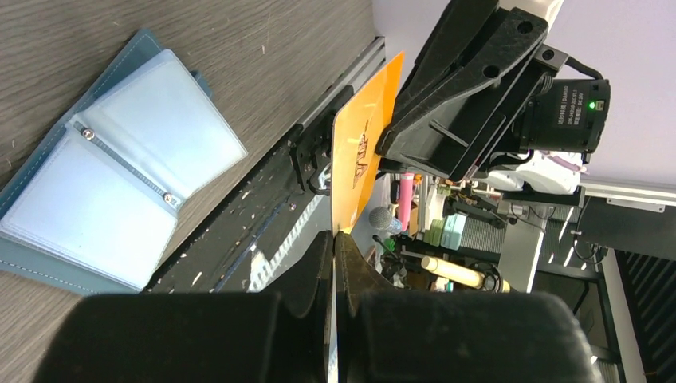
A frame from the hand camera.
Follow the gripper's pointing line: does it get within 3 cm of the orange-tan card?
no
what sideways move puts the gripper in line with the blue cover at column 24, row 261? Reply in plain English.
About 15.6 cm left.
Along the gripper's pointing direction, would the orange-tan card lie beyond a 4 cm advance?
no
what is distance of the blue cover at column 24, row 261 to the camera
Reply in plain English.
17.3 cm or so.
